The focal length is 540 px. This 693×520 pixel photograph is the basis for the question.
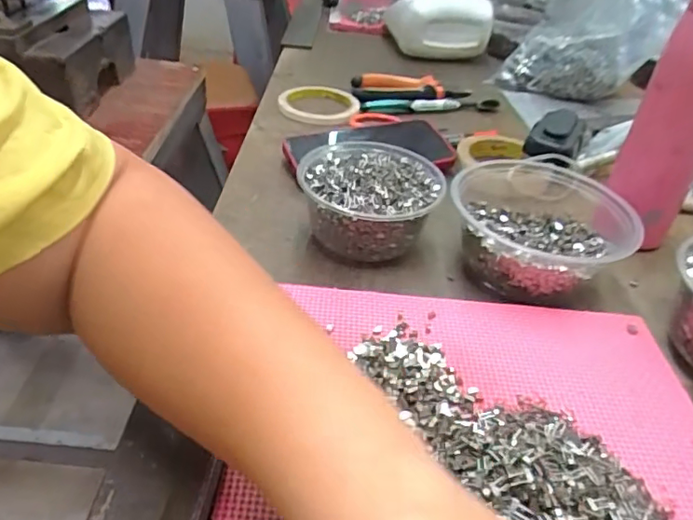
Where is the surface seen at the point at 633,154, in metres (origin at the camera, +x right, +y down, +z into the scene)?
(0.234, -0.086, 0.442)

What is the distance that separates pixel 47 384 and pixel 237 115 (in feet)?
2.381

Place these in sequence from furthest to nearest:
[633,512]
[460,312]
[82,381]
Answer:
[82,381] → [460,312] → [633,512]

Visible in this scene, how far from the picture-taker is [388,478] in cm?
15.3

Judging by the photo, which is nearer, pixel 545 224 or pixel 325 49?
pixel 545 224

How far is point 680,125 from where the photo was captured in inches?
16.27

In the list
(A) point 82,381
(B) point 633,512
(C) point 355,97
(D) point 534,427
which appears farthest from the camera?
(A) point 82,381

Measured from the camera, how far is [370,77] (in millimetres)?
691

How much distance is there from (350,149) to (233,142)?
0.901 metres

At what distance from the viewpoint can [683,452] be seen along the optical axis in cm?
30.1

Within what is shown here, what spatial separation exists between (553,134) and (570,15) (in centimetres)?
30.3

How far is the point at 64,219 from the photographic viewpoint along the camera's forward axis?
8.94 inches

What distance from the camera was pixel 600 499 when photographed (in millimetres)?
250

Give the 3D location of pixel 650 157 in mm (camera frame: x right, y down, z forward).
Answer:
(243, -82, 434)

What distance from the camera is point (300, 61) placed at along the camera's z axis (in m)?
0.861

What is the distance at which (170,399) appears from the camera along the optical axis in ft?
0.699

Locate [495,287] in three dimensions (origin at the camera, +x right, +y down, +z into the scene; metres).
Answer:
(0.114, 0.021, 0.415)

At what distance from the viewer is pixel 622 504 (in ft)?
0.831

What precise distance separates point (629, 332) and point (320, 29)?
73.4 centimetres

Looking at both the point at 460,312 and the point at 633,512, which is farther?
the point at 460,312

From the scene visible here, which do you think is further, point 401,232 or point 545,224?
point 545,224

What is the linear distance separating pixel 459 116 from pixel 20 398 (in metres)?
1.065

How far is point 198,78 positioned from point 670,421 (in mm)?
732
